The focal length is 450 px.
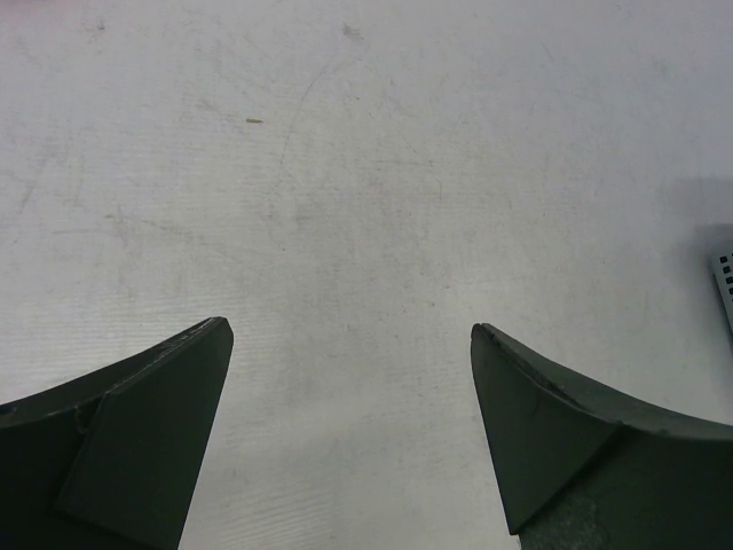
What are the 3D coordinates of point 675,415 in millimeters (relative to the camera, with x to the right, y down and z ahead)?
(53, 23, 76)

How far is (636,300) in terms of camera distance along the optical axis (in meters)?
0.412

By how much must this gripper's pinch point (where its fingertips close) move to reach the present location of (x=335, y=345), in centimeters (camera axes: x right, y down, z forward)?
(-1.5, 2.8, 16.4)

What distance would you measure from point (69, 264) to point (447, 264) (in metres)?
0.261

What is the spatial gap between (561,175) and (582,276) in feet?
0.323

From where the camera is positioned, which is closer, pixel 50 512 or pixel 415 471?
pixel 50 512

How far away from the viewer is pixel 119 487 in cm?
8.5

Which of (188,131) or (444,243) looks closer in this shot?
(188,131)

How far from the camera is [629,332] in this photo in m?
0.399

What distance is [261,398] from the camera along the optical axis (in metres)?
0.290

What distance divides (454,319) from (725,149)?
0.426 metres

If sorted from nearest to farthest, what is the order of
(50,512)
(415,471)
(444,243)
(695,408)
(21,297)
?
(50,512)
(21,297)
(415,471)
(444,243)
(695,408)

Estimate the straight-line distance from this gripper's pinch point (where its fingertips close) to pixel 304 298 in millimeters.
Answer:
170

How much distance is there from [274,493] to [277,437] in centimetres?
3.3

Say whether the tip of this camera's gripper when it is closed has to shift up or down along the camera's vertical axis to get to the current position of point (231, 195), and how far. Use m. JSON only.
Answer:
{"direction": "up", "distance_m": 0.077}

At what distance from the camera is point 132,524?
9.0 cm

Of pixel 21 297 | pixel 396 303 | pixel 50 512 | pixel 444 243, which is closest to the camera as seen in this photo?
pixel 50 512

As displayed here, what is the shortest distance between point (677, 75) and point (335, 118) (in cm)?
43.9

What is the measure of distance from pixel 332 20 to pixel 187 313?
27.8 centimetres

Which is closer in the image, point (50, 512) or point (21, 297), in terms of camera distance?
point (50, 512)

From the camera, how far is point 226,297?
0.299m

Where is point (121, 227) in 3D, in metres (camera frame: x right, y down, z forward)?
(-0.156, -0.034, 0.289)

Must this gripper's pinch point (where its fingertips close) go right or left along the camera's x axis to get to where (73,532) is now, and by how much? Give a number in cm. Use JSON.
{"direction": "left", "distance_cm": 4.4}

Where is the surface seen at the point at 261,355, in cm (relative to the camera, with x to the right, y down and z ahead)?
(-6.7, 5.0, 29.6)

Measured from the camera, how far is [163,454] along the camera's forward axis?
103mm

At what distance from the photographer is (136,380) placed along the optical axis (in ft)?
0.301

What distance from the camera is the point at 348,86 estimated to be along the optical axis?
0.373 m
